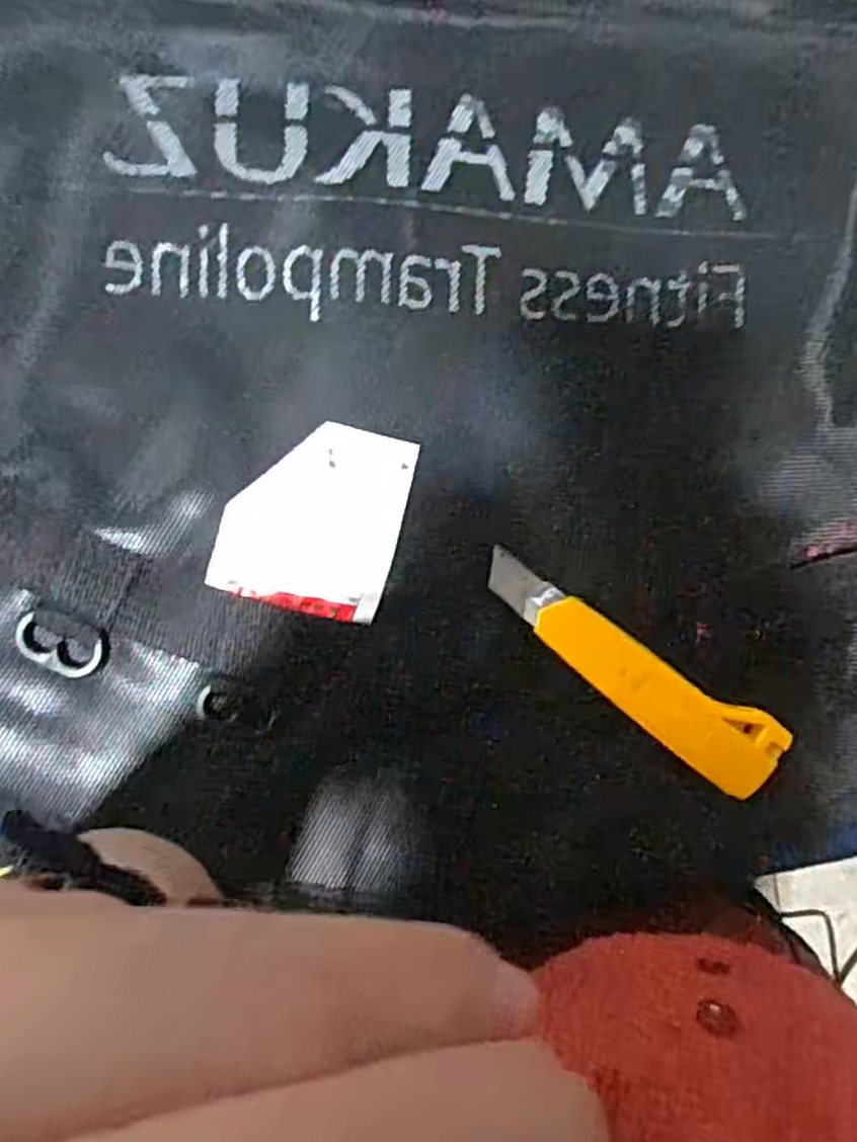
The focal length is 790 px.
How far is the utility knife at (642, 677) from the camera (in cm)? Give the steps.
Edges: (487, 581), (774, 772)
Physical size across the line of sight: about 16.1 cm
Size in pixels = sqrt((774 - 487)^2 + (772 - 581)^2) = 345 px
Distance from the camera = focal length * physical size / size in pixels = 790 * 16.1 / 345 = 36.9 cm
